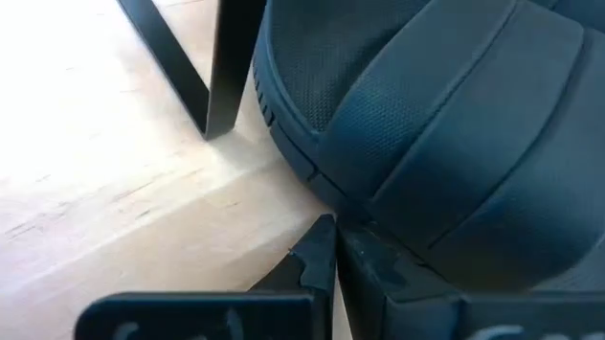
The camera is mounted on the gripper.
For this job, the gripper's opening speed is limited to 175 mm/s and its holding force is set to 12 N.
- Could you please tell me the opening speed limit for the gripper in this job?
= The opening speed is limited to 175 mm/s.
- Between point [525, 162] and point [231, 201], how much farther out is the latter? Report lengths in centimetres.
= 2.8
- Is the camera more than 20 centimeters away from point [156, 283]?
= no
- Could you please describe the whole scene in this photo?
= A large dark item with a mesh patch and wide, smooth bands rests on a pale wood-grained surface. A thin, dark bent strip stands at the upper left, and the black jaws of the gripper reach in from the bottom edge. Bright light washes out the left side of the view.
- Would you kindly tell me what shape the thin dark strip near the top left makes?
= It makes a narrow V shape with its point at the bottom.
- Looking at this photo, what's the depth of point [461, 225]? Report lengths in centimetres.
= 8.2
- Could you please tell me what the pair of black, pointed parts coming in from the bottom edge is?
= The gripper's jaws.
